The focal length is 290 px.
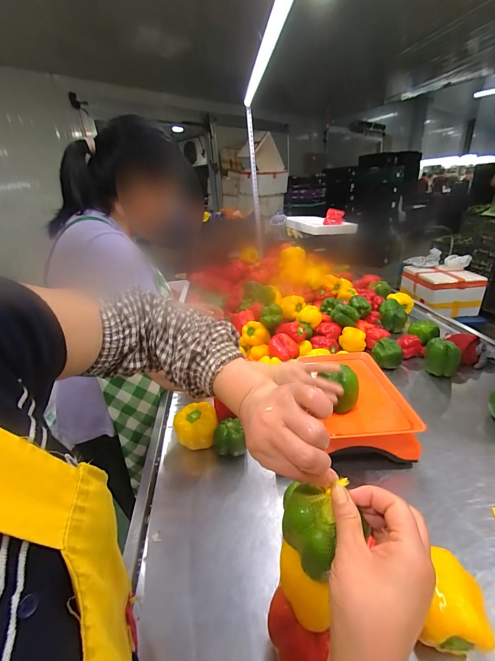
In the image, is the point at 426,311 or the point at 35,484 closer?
the point at 35,484

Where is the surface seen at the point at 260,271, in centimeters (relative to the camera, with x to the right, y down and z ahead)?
(7.0, -32.0, 159.5)

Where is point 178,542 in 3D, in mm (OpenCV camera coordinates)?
(-119, 365, 503)

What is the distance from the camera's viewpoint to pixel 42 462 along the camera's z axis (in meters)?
0.204

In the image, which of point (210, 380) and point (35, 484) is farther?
point (210, 380)

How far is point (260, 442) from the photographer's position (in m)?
0.254

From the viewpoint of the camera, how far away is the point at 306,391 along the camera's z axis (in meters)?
0.249

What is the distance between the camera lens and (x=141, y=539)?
1.694 ft

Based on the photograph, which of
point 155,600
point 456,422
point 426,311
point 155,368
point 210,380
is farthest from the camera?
point 426,311

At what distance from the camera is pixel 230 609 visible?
0.416 m

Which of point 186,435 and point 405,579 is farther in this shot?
point 186,435

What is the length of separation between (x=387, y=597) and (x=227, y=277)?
64.53 inches

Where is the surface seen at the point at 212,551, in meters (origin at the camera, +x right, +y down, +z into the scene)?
(-0.058, 0.368, 0.485)

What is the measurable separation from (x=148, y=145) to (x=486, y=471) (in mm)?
1062

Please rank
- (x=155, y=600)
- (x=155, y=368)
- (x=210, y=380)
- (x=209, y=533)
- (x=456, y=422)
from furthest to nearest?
(x=456, y=422)
(x=209, y=533)
(x=155, y=600)
(x=155, y=368)
(x=210, y=380)

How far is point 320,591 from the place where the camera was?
29.0 centimetres

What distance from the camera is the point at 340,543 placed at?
0.746ft

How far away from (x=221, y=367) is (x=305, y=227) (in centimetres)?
200.6

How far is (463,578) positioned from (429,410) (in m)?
0.459

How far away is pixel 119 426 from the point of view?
768mm

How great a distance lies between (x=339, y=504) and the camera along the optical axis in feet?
0.825

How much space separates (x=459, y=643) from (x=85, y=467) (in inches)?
18.43

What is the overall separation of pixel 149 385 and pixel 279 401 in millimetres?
616
